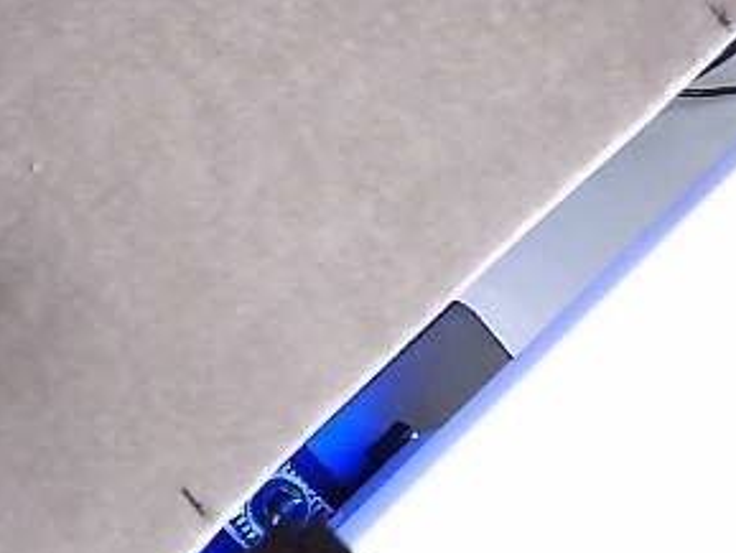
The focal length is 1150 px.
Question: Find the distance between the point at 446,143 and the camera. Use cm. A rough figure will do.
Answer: 32 centimeters

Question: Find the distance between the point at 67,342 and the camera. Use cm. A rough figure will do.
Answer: 28 centimeters

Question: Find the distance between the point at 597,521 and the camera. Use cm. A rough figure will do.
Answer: 32 centimeters

